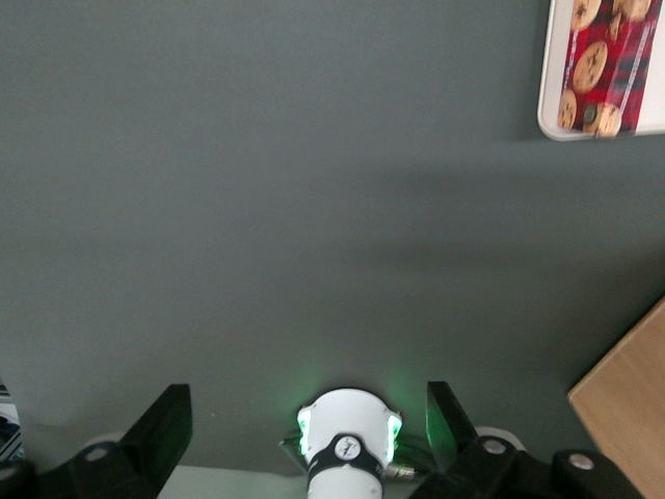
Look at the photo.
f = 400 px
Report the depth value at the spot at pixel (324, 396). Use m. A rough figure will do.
Around 0.72 meters.
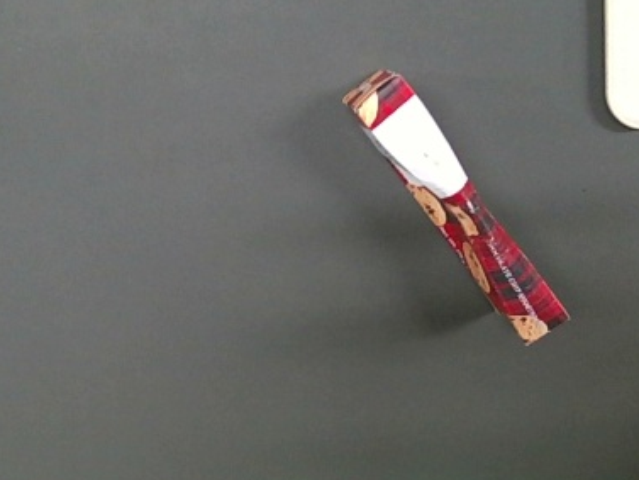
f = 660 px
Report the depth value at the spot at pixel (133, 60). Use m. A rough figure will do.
Around 0.54 meters.
